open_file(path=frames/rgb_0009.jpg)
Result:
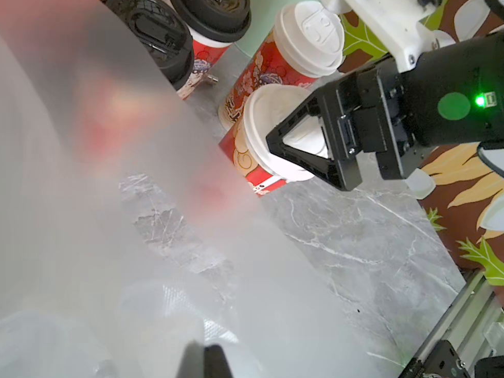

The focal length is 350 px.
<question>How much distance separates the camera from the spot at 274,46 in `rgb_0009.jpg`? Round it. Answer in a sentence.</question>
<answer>The camera's distance to the spot at 274,46 in `rgb_0009.jpg` comes out to 39 cm.</answer>
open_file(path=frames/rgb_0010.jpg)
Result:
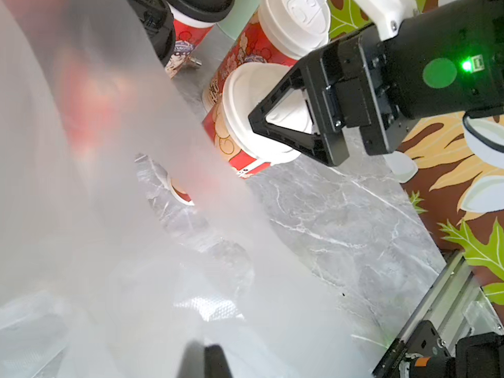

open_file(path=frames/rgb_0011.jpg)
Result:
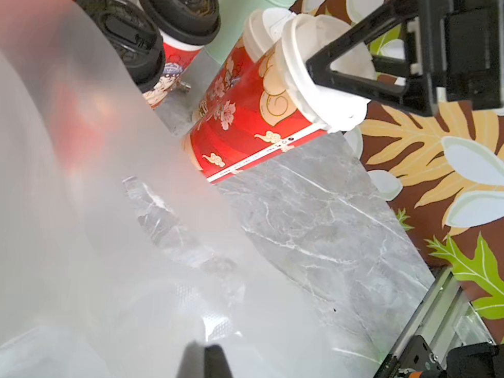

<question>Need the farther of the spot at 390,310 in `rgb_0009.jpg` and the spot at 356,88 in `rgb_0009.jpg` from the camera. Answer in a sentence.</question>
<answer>Between the spot at 390,310 in `rgb_0009.jpg` and the spot at 356,88 in `rgb_0009.jpg`, the one lying at greater depth is the spot at 390,310 in `rgb_0009.jpg`.</answer>
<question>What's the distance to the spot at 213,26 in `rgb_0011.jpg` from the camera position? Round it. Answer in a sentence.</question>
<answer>From where the picture was taken, the spot at 213,26 in `rgb_0011.jpg` is about 34 cm away.</answer>
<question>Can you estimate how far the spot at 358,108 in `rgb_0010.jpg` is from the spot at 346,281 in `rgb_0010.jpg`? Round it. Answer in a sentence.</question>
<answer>Going straight from the spot at 346,281 in `rgb_0010.jpg` to the spot at 358,108 in `rgb_0010.jpg` covers 38 cm.</answer>
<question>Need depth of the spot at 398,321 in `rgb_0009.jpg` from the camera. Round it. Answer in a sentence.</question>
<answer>The camera is separated from the spot at 398,321 in `rgb_0009.jpg` by 57 cm.</answer>
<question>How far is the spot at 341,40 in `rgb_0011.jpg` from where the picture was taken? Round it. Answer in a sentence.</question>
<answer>Measured from the camera, the spot at 341,40 in `rgb_0011.jpg` is 22 cm away.</answer>
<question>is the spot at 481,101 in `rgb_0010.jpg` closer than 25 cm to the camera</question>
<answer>yes</answer>
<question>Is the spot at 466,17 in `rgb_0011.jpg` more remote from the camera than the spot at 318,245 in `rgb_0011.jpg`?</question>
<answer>no</answer>
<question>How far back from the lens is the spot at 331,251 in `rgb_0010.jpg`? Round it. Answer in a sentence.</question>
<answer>From where the picture was taken, the spot at 331,251 in `rgb_0010.jpg` is about 54 cm away.</answer>
